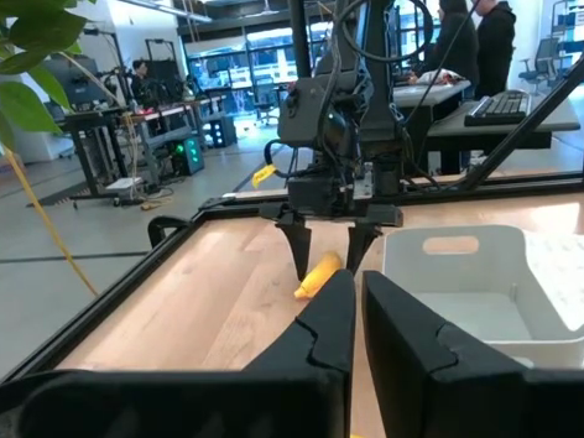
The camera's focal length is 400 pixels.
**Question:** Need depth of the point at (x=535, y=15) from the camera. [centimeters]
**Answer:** ~368.9 centimeters

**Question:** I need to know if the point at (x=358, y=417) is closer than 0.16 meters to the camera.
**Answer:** no

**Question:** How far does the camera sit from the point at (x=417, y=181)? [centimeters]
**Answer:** ~80.2 centimeters

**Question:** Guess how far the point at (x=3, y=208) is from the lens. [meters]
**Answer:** ~4.942 meters

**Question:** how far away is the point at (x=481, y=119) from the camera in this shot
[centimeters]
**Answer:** ~97.6 centimeters

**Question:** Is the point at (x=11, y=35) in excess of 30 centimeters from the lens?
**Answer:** no

